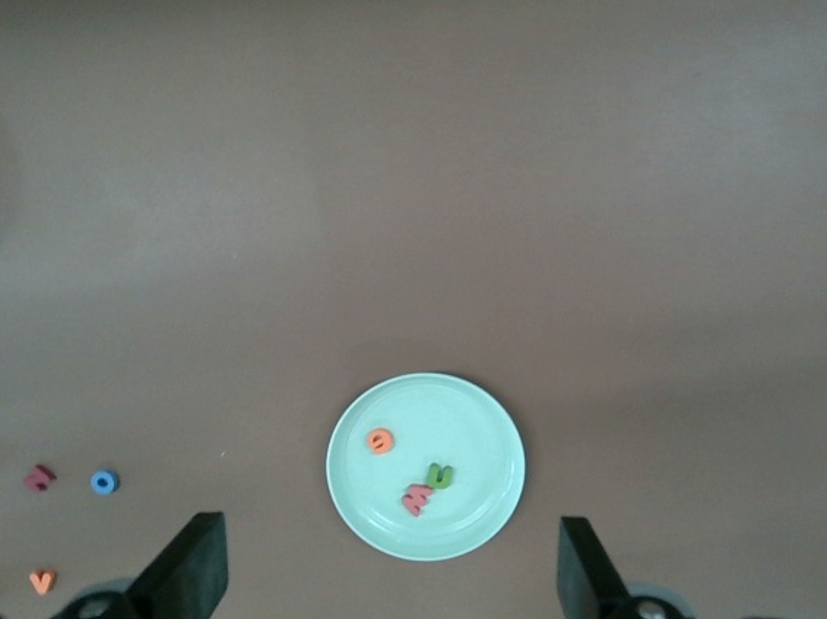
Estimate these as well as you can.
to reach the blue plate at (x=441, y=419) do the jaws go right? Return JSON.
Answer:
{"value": true}
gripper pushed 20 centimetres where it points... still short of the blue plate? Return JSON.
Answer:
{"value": true}
